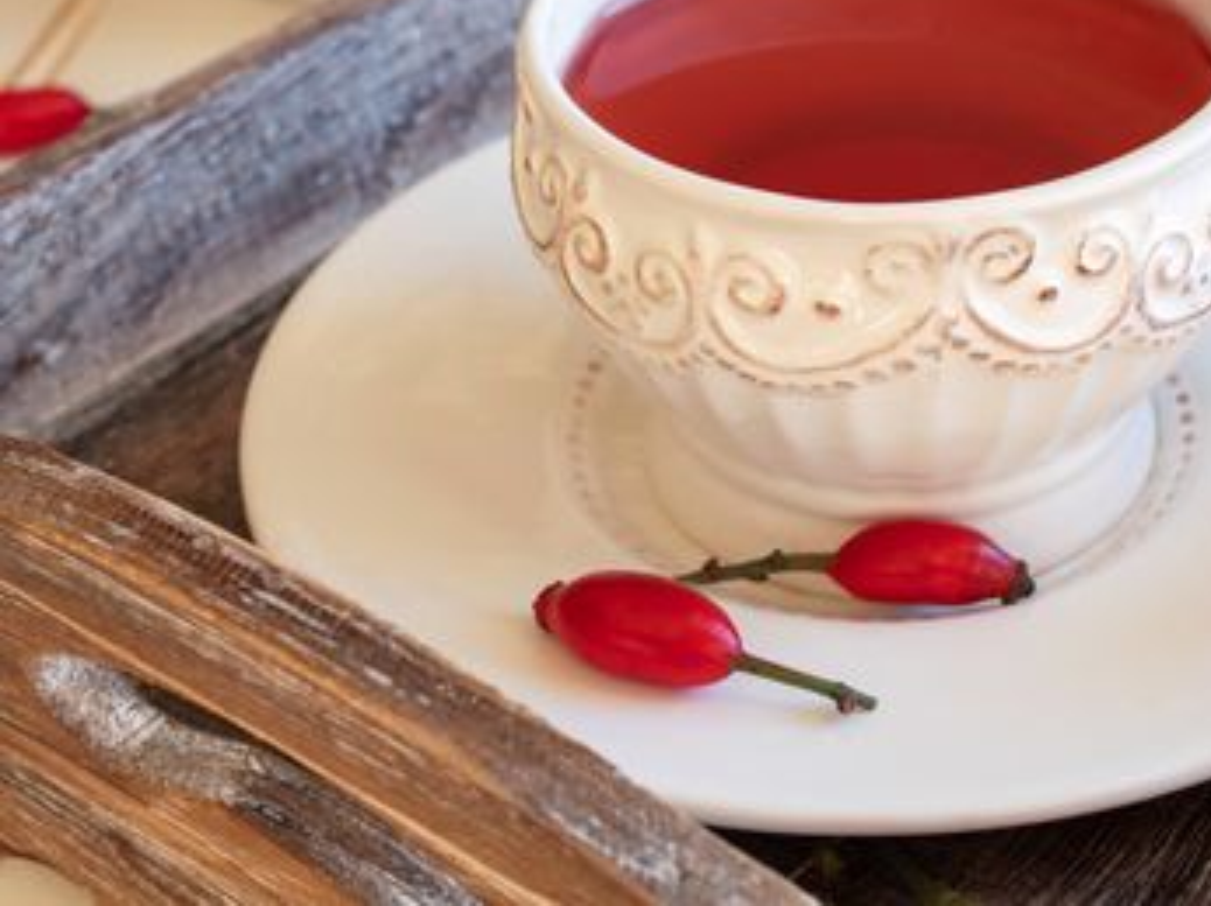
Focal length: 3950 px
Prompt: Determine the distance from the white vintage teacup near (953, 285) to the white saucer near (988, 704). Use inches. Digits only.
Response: 2.1

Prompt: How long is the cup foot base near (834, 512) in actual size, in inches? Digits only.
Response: 2.5

